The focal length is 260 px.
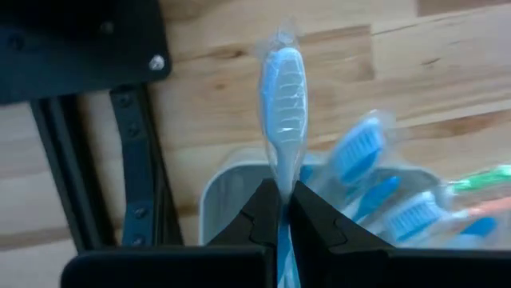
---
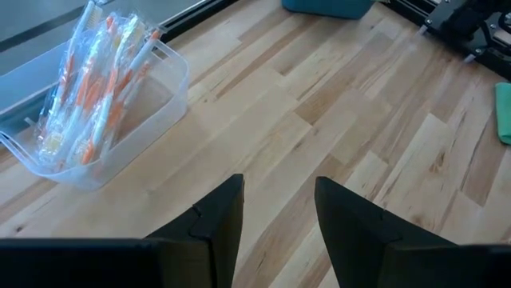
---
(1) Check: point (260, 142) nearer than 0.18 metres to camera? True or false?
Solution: false
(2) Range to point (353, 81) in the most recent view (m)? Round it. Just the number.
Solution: 0.45
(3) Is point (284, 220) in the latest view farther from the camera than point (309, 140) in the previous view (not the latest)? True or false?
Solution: true
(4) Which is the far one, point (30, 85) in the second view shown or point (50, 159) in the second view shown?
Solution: point (30, 85) in the second view shown
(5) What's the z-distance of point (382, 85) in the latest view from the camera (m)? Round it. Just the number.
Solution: 0.46
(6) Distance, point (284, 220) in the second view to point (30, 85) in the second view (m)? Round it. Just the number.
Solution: 0.34
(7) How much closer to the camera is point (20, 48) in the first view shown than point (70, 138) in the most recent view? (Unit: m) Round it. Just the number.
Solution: 0.10
